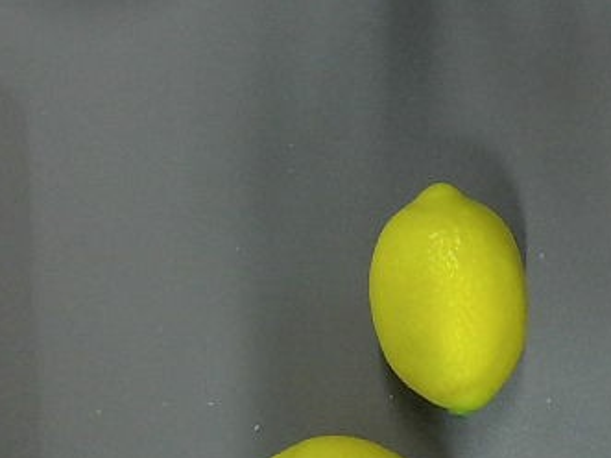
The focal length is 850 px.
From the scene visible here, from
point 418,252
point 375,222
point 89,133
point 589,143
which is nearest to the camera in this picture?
point 418,252

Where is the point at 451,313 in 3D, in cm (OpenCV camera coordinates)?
(5.6, 3.2, 32.5)

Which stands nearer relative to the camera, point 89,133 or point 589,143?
point 589,143

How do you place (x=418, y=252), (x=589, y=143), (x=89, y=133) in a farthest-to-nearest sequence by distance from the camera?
(x=89, y=133), (x=589, y=143), (x=418, y=252)

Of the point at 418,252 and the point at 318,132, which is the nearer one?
the point at 418,252

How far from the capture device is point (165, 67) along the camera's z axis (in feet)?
1.356

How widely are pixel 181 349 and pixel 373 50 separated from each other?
167 mm

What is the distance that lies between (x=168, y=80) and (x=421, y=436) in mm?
204

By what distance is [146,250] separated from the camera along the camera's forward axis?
41.8cm

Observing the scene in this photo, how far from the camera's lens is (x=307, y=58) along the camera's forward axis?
39.7cm

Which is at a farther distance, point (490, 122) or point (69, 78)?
point (69, 78)

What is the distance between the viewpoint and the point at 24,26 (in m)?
0.430

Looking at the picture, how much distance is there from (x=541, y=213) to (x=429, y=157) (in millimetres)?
57

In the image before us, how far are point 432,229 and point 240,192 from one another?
11.0 centimetres

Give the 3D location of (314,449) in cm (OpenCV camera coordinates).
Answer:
(0.4, 9.0, 35.9)

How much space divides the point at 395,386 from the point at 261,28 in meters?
0.178

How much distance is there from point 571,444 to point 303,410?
0.122 meters

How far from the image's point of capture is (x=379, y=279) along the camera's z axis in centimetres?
34.3

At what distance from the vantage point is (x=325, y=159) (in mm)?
396

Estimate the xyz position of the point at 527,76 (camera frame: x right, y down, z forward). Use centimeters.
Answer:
(9.9, -6.8, 37.3)

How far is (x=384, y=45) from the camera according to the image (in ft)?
1.272

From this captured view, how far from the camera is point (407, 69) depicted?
386mm

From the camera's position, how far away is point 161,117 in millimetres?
414
